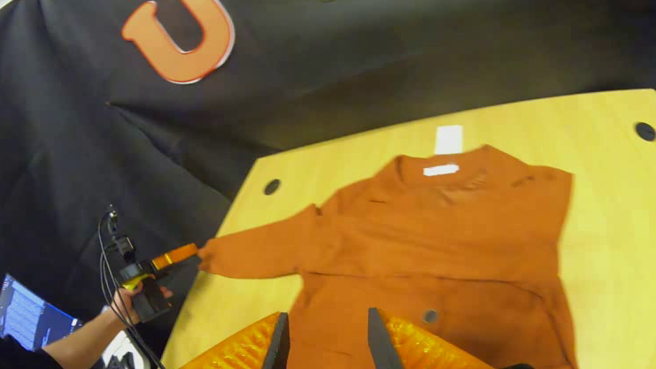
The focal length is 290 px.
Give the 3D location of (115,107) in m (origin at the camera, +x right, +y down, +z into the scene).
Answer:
(-0.608, -0.260, 0.622)

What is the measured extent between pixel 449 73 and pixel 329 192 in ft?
1.205

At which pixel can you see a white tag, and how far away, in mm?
(448, 139), 526 mm

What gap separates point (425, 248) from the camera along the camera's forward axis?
1.227ft

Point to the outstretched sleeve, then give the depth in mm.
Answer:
[260, 251], 582 mm

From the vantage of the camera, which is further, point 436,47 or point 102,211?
point 102,211

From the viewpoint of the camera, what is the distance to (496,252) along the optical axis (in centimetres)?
30.8

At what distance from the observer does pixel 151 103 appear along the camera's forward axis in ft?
2.075

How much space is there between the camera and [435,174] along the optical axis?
47.6 centimetres

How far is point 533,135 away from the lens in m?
0.420

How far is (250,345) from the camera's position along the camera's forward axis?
0.106 meters

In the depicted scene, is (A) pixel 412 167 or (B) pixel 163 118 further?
(B) pixel 163 118

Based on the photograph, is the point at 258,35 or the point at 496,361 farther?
the point at 258,35

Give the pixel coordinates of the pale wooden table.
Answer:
(651, 225)

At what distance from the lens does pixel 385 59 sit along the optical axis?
476 mm

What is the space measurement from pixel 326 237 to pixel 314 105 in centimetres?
33.0

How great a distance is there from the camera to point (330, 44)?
471 millimetres

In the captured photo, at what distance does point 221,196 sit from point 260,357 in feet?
2.788

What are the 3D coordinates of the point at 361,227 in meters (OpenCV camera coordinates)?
(0.057, 0.083, 0.472)

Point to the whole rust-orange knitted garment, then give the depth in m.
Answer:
(438, 258), 0.348 m

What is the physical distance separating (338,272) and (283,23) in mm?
511
